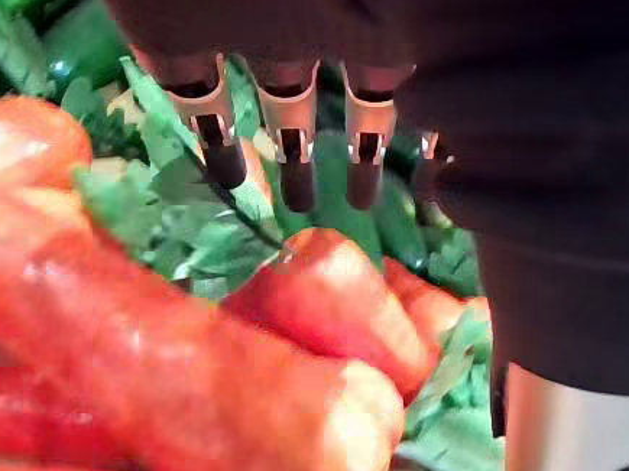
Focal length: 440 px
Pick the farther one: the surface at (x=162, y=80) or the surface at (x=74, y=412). Probably the surface at (x=162, y=80).
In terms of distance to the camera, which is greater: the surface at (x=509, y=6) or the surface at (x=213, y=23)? The surface at (x=213, y=23), I'd say.
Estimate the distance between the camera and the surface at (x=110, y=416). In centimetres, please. I'd estimate 8.9 cm.
